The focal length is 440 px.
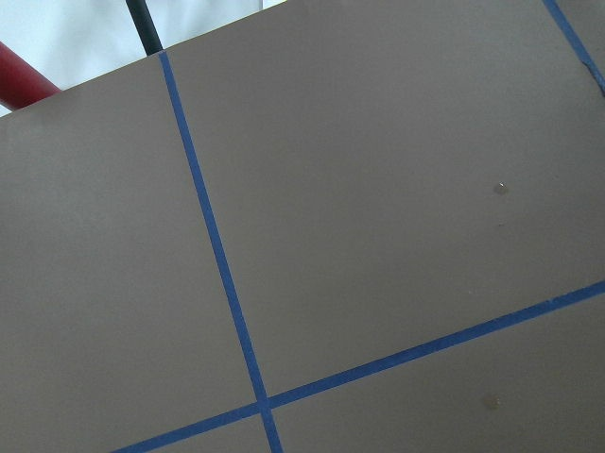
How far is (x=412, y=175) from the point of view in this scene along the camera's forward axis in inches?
16.76

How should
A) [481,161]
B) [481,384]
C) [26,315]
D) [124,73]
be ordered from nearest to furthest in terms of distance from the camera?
[481,384]
[481,161]
[26,315]
[124,73]

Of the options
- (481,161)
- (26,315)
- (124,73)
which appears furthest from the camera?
(124,73)

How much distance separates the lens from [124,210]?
18.19 inches

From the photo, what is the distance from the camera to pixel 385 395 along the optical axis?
15.13 inches

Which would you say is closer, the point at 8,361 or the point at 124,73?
the point at 8,361

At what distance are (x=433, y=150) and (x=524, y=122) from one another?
0.293 ft

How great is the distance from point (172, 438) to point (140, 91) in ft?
1.196

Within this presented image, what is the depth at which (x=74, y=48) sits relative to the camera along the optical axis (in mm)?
624

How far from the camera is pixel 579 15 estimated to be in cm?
43.8

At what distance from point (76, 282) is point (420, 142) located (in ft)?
1.234

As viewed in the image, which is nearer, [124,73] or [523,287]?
[523,287]

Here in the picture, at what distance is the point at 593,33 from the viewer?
43.2cm

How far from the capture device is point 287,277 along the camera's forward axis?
421mm

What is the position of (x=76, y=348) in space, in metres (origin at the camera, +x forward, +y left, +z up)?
(0.435, 0.225, -0.119)

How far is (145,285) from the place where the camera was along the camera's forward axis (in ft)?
1.442

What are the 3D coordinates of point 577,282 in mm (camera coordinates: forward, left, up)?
(383, -239, -47)

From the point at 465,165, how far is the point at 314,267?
174 mm

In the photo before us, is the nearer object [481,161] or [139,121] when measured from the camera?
[481,161]

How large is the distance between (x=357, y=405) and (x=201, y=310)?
17.0 cm

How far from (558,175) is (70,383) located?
50.5 centimetres

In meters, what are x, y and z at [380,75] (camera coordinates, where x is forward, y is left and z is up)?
(0.455, -0.080, 0.159)

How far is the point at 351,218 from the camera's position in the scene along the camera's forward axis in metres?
0.425
